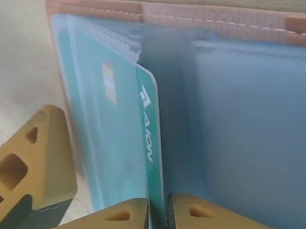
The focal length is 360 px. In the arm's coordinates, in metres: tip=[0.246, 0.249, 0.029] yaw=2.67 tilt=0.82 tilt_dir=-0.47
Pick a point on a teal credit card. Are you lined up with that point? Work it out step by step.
Teal credit card: at (148, 139)
Where the gripper would land if lowered vertically: (200, 184)
Error right in the image: about -0.009 m
Error up in the image: about 0.017 m
Image right, in the arm's axes = (cos(yaw), sin(yaw)) = (cos(2.67), sin(2.67)) = (-0.891, 0.454)
Image up, in the arm's axes = (-sin(yaw), cos(yaw)) = (-0.454, -0.891)
Move = error right * image right + error up * image up = -0.009 * (-0.891, 0.454) + 0.017 * (-0.454, -0.891) = (0.000, -0.019) m
Goal = tip + move = (0.246, 0.249) + (0.000, -0.019) = (0.246, 0.230) m
Distance to move = sqrt(0.000^2 + (-0.019)^2) = 0.019 m
Lined up (within 0.02 m)? 0.019 < 0.02, so yes
